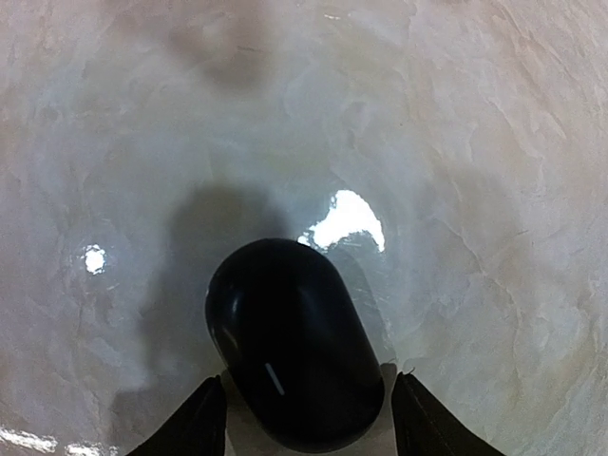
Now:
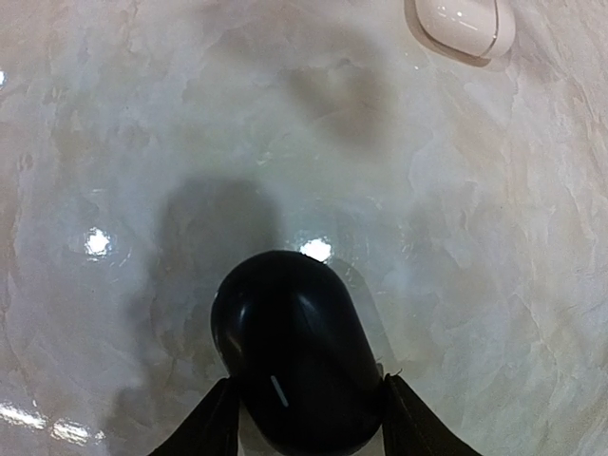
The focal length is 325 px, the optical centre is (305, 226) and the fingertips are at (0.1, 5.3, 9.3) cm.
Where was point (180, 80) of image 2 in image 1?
[80, 62]
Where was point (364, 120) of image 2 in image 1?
[236, 61]
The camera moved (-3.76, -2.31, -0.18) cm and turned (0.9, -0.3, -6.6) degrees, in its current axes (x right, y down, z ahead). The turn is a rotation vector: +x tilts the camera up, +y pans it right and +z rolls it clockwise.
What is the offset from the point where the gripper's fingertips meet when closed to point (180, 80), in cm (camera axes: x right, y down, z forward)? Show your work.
Same point in image 1: (80, 62)
Lens distortion: too large to triangulate
Estimated depth ≈ 10.1 cm
Right of the camera ≈ -4.4 cm
Down from the camera ≈ -5.2 cm
From the fingertips = (right, down, depth) − fingertips = (-4.4, -5.2, 10.1) − (0.1, 5.3, 9.3) = (-4.5, -10.5, 0.8) cm
Would the fingertips close on that exact spot? no
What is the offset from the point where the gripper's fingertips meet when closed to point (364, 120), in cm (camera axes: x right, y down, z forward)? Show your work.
Same point in image 1: (236, 61)
Lens distortion: large, but it mostly cancels out here
Without the rotation = (236, 61) rotated by (-0.9, 0.3, 6.6) degrees = (257, 61)
Parallax in x = 257 − 364 = -107 px
Pixels from centre = 257 − 305 = -48 px
Depth = (focal length × move right − pixels from centre × move ahead) ÷ parallax = (325 × (-3.76) − (-48) × (-0.18)) ÷ (-107) = (-1222 − 8.64) ÷ (-107) = -1230.64 ÷ (-107) = 11.5 cm
Right of the camera ≈ 2.2 cm
Down from the camera ≈ -4.0 cm
From the fingertips = (right, down, depth) − fingertips = (2.2, -4.0, 11.5) − (0.1, 5.3, 9.3) = (2.1, -9.3, 2.2) cm
Would the fingertips close on that exact spot? no
